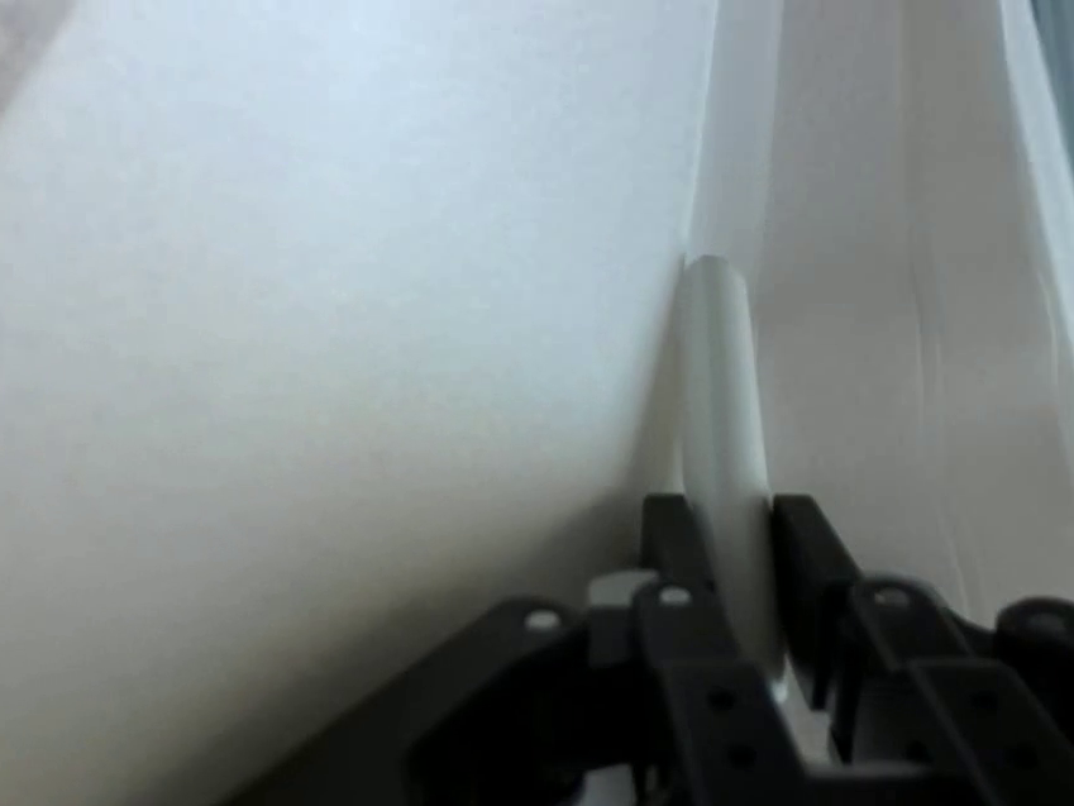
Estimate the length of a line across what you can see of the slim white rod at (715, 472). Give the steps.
Actual size ≈ 1.5 cm
Edge pixels: (682, 476), (767, 466)
Size in pixels = √((767 − 682)² + (476 − 466)²) = 86 px
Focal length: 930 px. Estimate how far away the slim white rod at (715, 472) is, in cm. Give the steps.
Distance from the camera = focal length × actual size ÷ size in pixels = 930 × 1.5 ÷ 86 = 16.2 cm
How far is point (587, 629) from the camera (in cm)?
12.4
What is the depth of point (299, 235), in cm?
12.6
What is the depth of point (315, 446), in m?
0.123
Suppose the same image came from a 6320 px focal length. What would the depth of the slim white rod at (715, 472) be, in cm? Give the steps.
Distance from the camera = focal length × actual size ÷ size in pixels = 6320 × 1.5 ÷ 86 = 110.2 cm
